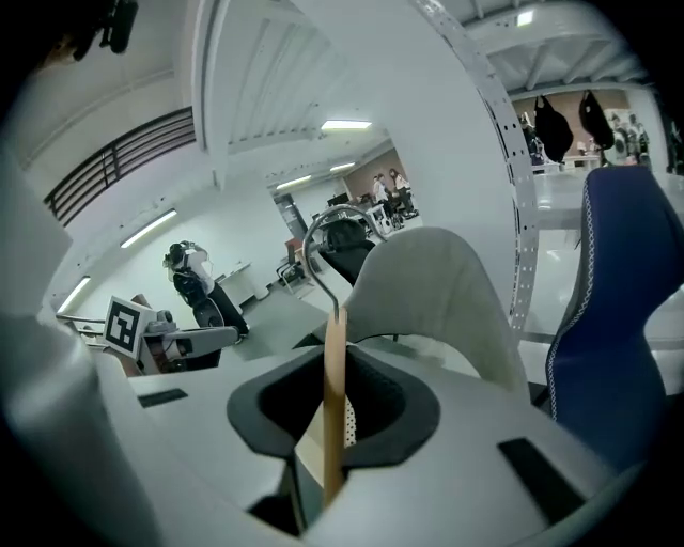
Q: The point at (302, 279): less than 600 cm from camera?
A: yep
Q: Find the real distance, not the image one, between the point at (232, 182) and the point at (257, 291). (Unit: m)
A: It's about 2.479 m.
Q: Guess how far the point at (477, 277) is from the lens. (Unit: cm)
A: Approximately 20.8 cm.
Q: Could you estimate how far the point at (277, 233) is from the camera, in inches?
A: It's roughly 142.4 in from the lens.
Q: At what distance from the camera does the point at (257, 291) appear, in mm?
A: About 3045 mm.
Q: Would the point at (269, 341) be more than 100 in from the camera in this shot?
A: nope
